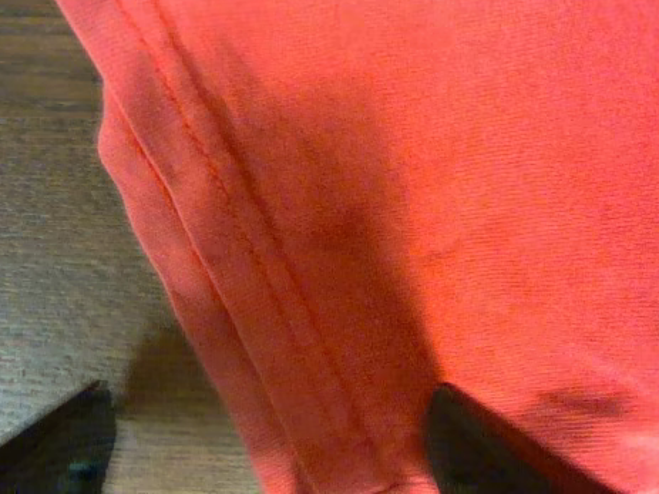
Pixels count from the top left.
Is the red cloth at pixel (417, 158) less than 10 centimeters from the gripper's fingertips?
yes
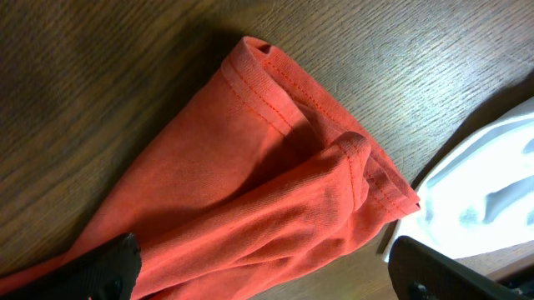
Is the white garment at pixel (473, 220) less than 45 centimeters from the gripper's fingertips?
yes
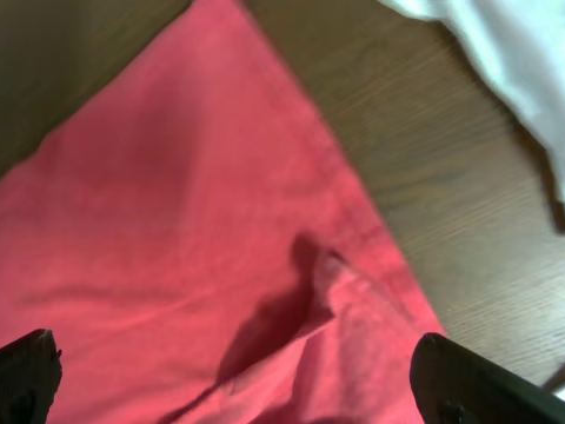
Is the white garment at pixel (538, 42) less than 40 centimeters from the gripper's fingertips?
yes
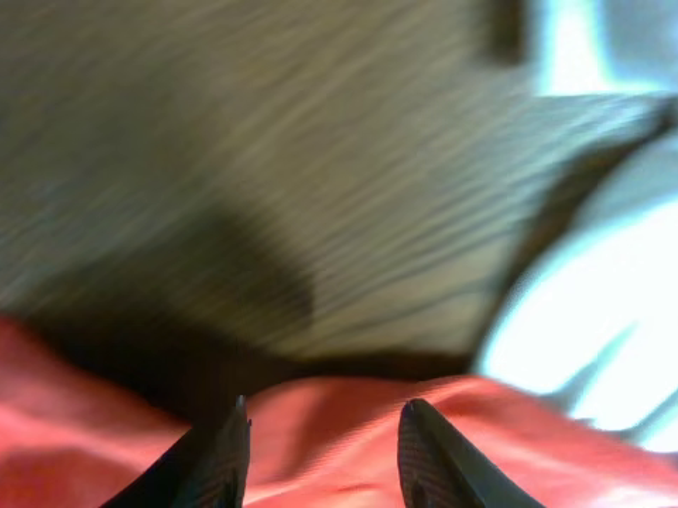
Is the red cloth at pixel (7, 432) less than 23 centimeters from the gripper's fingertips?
yes
